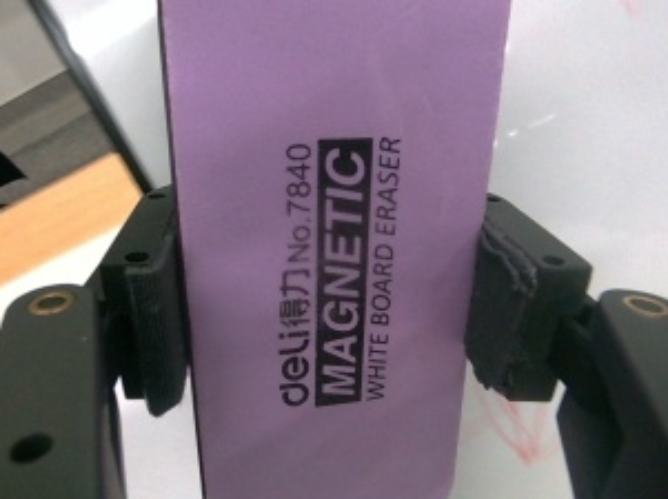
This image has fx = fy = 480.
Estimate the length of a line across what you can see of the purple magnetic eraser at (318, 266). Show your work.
Real size ≈ 5.5 cm
Opposite edges: (185, 266), (471, 266)
Size in the image = 471 − 185 = 286 px
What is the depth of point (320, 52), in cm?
7.8
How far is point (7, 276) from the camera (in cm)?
35.8
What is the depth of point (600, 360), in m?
0.070
